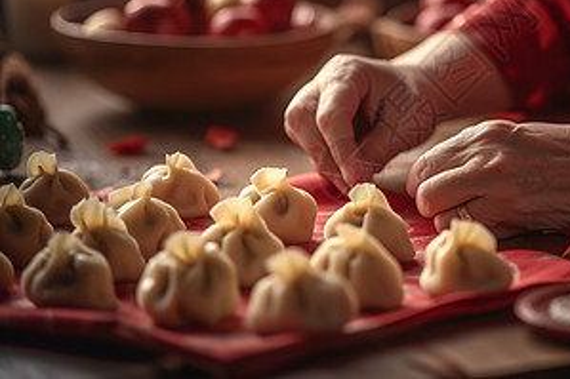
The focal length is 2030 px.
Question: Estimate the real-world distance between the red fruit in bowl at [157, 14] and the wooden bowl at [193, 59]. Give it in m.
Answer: 0.06

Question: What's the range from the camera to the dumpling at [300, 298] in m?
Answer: 1.14

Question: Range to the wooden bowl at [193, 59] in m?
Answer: 1.59

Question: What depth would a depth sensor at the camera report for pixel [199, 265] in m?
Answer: 1.17

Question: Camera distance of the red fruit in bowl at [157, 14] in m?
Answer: 1.63

